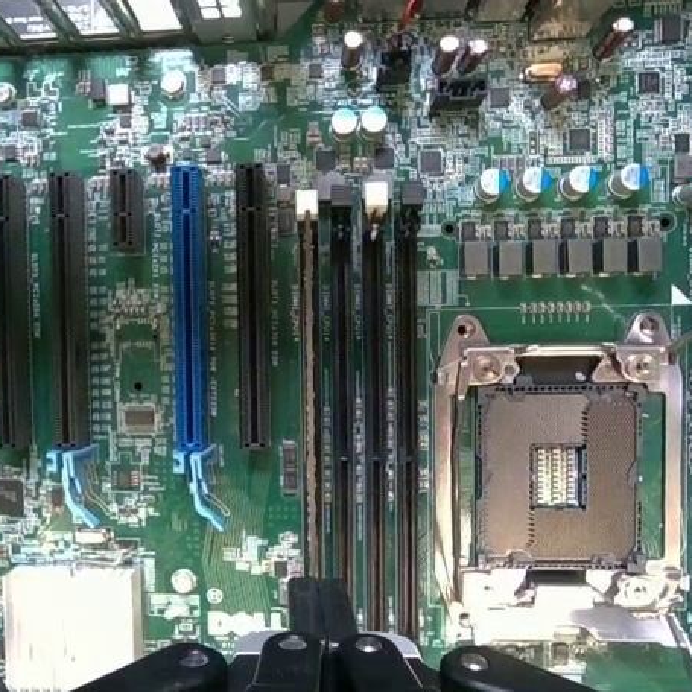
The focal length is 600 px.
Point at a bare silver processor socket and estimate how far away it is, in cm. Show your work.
Position in the image: (558, 470)
Opposite edges: (556, 344), (560, 637)
Apparent span = sqrt((560 - 556)^2 + (637 - 344)^2) = 293 px
Physical span: about 9.1 cm
Depth = focal length * physical span / apparent span = 600 * 9.1 / 293 = 18.6 cm
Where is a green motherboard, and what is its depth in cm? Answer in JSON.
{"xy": [151, 379], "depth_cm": 20.1}
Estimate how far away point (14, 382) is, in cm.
19.6
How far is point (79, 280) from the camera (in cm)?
19.9
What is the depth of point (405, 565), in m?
0.194
